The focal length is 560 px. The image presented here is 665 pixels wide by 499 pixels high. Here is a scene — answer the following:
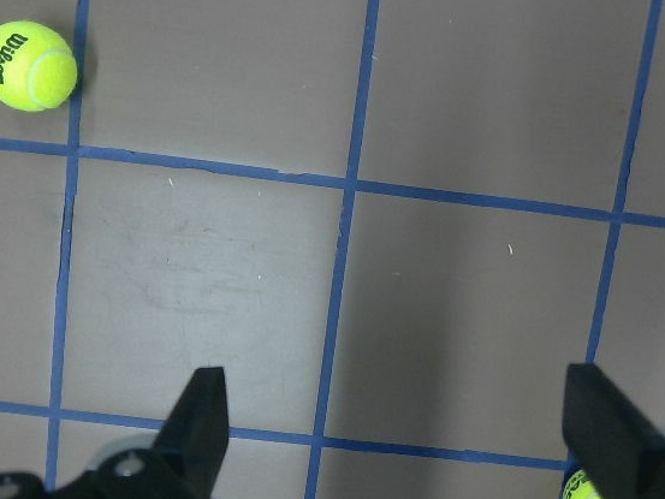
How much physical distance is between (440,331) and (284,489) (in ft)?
0.674

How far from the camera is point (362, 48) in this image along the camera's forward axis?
472 mm

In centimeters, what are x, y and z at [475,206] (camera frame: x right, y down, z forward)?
(12.5, -3.8, 48.8)

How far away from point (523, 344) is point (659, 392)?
13.7 cm

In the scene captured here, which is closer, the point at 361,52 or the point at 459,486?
the point at 361,52

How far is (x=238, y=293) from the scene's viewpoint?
499 mm

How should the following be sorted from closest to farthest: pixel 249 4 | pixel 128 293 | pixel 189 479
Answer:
pixel 189 479 → pixel 249 4 → pixel 128 293

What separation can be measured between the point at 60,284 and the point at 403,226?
0.994 feet

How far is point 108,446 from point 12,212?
22.4cm

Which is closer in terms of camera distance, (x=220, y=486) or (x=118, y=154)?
(x=118, y=154)

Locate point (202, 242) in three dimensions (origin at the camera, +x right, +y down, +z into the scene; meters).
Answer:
(-0.113, -0.006, 0.493)

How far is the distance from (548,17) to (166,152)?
345mm

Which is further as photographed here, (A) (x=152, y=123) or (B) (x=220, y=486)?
(B) (x=220, y=486)

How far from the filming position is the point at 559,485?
519 mm

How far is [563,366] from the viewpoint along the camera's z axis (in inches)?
19.90

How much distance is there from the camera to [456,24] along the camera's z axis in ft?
1.540

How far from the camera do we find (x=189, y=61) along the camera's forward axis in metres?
0.474

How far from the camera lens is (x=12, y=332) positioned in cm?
50.5

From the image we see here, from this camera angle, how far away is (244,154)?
484mm

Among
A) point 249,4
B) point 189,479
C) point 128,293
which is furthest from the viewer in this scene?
point 128,293

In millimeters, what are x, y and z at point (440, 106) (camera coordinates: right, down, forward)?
(93, -123, 477)

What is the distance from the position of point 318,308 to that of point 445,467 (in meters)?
0.190

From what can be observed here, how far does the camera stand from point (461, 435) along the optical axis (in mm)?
514
